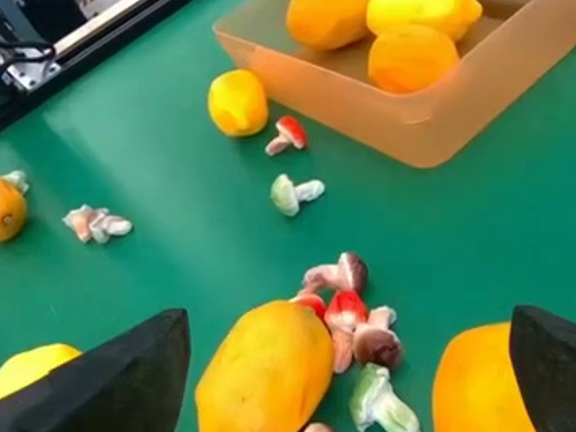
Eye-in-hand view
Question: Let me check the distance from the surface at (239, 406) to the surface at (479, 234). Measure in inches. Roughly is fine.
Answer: 7 inches

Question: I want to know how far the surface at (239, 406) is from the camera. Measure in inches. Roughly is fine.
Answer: 9 inches

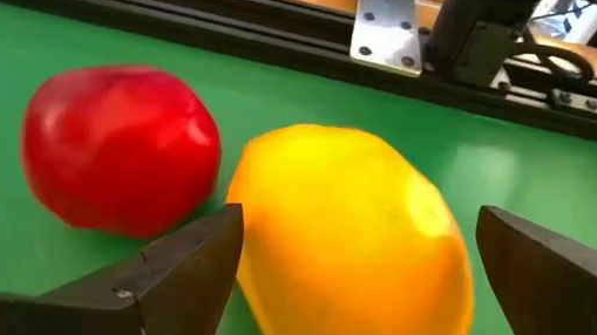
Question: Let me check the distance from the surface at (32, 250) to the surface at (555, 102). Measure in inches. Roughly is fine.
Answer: 12 inches

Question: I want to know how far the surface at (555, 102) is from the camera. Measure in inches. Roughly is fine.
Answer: 10 inches

